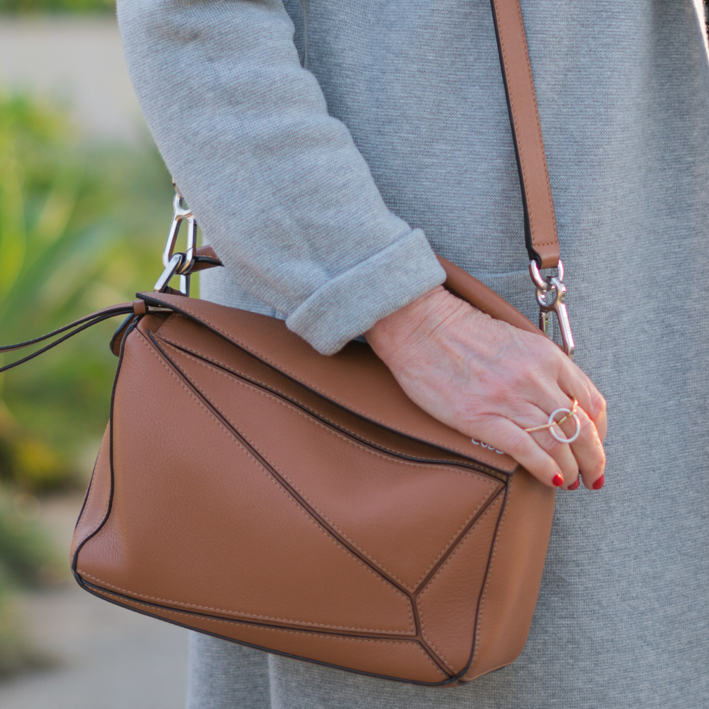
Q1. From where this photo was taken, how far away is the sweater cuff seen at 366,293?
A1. about 65.8 cm

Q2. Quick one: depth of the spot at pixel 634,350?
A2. about 75.4 cm

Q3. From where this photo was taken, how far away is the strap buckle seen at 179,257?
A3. about 73.7 cm

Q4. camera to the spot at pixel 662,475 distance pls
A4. about 76.0 cm

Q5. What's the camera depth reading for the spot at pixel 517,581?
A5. about 65.2 cm

